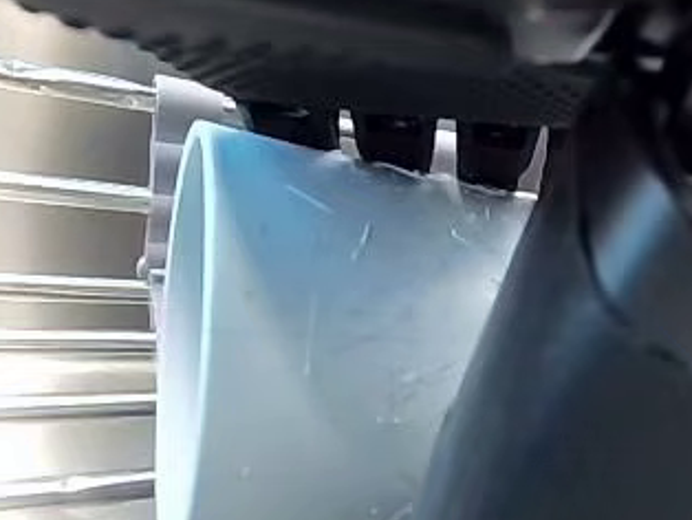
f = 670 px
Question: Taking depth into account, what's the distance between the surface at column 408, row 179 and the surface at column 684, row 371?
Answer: Approx. 8.2 centimeters

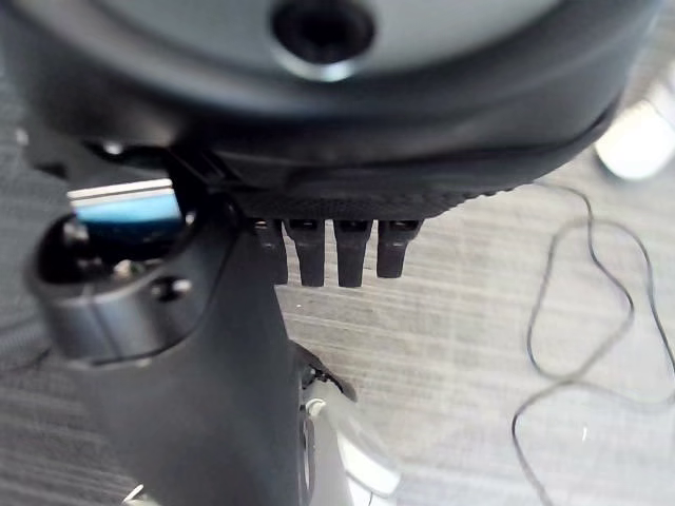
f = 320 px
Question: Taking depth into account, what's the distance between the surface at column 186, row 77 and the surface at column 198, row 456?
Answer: Approx. 6.8 centimeters

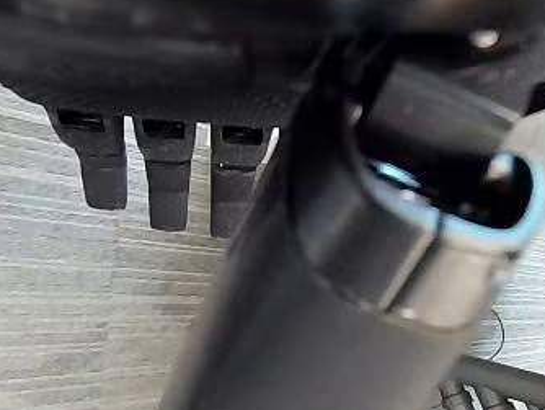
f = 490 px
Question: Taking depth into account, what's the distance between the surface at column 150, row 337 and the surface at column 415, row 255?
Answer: Approx. 73.2 centimeters

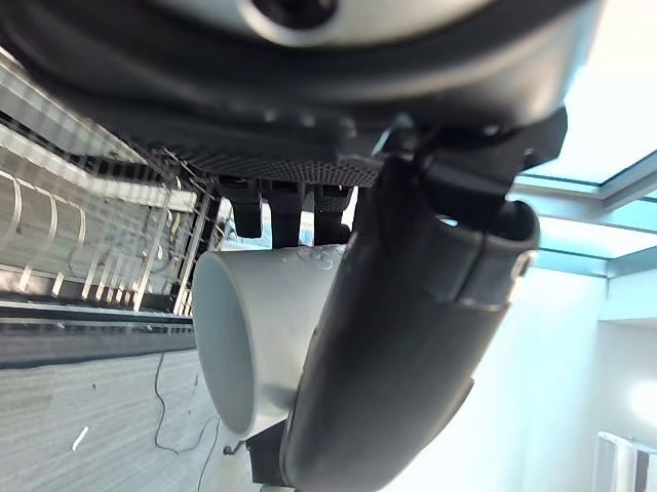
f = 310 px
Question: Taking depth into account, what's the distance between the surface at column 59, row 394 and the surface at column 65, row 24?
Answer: Approx. 115.0 centimeters

